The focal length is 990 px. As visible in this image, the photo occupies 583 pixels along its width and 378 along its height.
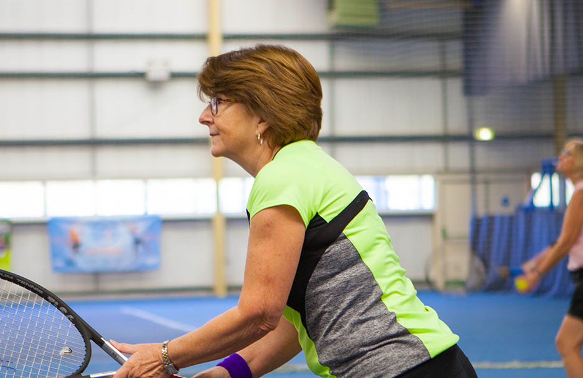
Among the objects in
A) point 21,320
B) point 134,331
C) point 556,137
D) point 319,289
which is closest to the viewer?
point 319,289

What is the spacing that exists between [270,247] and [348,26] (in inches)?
720

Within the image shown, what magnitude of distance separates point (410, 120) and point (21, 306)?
18571 millimetres

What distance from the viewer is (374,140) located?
20912 millimetres

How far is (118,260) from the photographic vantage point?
19.8m

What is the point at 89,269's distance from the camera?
1968cm

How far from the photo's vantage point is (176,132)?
20168mm

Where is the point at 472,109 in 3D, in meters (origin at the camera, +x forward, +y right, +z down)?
(20.89, 3.80, -1.66)

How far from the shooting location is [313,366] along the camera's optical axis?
6.74ft

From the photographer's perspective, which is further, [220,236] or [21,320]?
[220,236]

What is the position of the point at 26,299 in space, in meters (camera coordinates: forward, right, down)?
(2.90, -0.78, 0.32)

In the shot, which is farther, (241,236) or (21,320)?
(241,236)

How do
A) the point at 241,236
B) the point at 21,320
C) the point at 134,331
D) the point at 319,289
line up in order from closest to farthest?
the point at 319,289 → the point at 21,320 → the point at 134,331 → the point at 241,236

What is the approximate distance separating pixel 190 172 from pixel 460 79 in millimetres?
5898

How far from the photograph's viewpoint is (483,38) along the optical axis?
1789cm

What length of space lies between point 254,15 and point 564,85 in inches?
259

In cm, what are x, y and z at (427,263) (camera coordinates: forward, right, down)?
(2092, 287, 157)

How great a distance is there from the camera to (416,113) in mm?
21122

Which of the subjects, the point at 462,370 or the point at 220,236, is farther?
the point at 220,236

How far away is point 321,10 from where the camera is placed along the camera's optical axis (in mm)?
20749

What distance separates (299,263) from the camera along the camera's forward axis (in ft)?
6.25

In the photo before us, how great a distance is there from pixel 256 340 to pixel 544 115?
16.9m

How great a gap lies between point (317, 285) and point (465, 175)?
19.6 meters
